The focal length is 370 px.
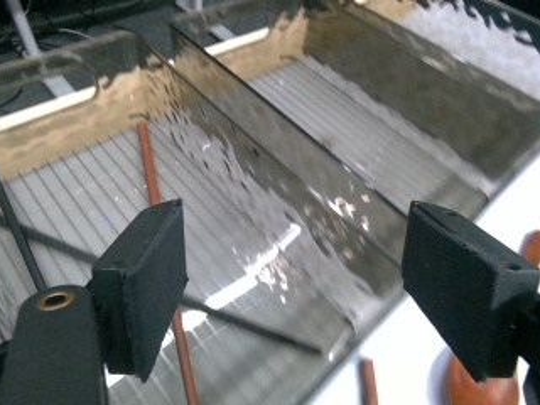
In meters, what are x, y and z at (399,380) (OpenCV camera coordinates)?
(0.077, 0.106, 0.219)

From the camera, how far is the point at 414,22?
46.6cm

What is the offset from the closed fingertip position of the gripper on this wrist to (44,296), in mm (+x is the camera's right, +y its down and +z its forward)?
(-49, 11, -48)

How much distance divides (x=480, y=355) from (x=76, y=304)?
3.03 inches

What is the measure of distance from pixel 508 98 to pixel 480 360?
0.915ft

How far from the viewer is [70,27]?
1.565 metres

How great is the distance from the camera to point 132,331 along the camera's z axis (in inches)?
2.73

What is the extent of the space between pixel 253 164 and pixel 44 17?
6.017 feet

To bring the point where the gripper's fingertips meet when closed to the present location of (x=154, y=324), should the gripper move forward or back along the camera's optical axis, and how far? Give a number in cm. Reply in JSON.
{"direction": "back", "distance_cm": 3.5}

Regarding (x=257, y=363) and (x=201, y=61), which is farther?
(x=201, y=61)

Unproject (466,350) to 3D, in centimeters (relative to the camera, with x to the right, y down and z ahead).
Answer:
(4.1, 3.1, 7.7)

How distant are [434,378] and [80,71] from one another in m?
0.315

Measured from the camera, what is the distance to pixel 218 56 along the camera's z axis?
34.5 cm

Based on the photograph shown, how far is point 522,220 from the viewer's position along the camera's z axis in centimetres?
30.8

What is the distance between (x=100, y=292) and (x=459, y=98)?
326 millimetres

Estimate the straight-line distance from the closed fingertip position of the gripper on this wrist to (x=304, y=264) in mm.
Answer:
135

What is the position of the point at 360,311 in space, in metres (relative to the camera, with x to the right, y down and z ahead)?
(0.055, 0.067, 0.225)

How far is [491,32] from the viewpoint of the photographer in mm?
411

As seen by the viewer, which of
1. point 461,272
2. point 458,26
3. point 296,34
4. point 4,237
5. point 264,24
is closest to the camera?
point 461,272

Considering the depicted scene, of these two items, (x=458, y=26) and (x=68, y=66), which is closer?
(x=68, y=66)

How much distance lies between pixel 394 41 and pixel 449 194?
5.69 inches

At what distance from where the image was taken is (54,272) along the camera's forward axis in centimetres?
22.6

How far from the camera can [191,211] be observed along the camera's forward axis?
10.50 inches

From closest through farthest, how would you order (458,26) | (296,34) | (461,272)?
1. (461,272)
2. (296,34)
3. (458,26)

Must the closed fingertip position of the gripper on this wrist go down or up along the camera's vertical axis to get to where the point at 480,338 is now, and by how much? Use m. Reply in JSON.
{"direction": "down", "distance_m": 0.021}

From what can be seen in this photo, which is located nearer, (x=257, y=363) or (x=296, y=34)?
(x=257, y=363)

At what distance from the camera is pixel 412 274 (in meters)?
0.096
